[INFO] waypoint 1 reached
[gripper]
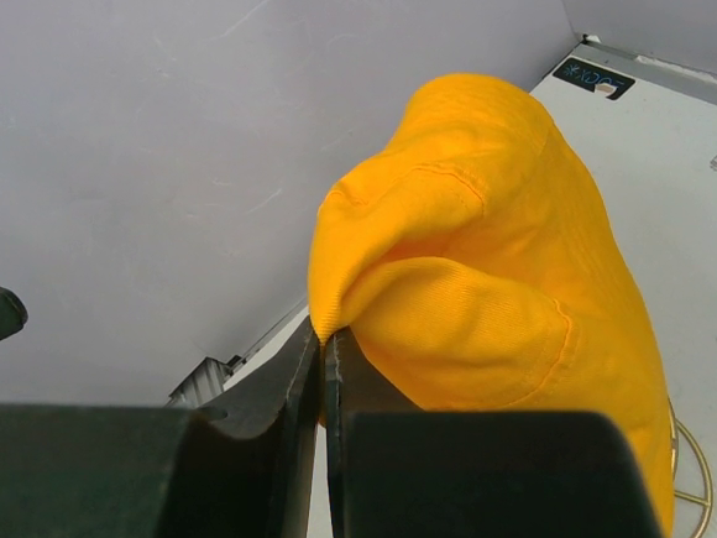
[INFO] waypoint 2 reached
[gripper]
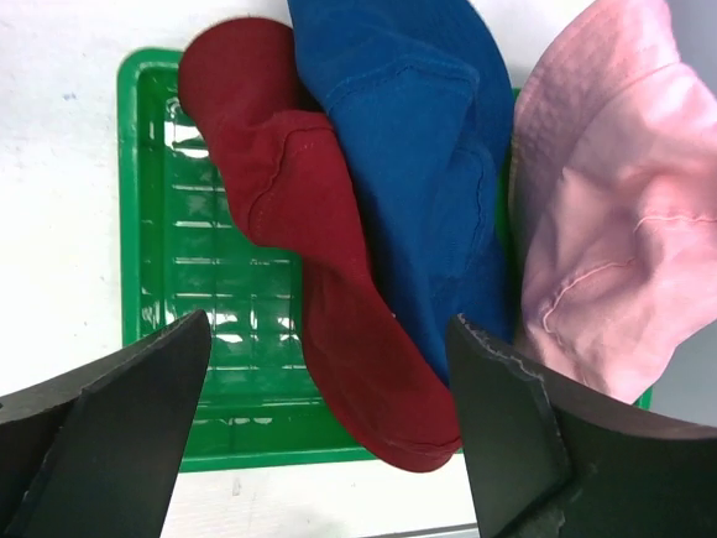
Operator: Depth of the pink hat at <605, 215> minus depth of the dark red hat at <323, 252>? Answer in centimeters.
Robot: 9.2 cm
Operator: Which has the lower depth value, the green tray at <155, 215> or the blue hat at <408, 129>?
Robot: The blue hat
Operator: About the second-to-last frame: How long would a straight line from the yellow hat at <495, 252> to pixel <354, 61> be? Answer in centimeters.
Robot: 48.7 cm
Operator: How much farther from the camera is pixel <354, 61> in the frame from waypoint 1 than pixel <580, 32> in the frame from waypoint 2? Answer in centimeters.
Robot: 34.4 cm
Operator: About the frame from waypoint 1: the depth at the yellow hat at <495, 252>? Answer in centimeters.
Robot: 17.9 cm
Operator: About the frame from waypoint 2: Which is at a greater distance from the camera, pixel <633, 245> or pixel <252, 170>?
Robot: Pixel <633, 245>
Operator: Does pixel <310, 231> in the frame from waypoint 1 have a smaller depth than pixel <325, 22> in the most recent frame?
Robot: No
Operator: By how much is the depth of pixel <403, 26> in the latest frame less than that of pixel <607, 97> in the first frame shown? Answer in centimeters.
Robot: 37.6 cm
